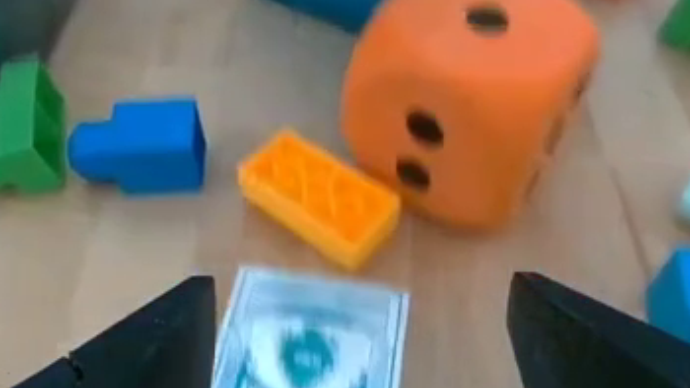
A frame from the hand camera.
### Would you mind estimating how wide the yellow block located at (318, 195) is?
34 mm

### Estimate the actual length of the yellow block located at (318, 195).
67 mm

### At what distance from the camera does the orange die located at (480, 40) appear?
231 mm

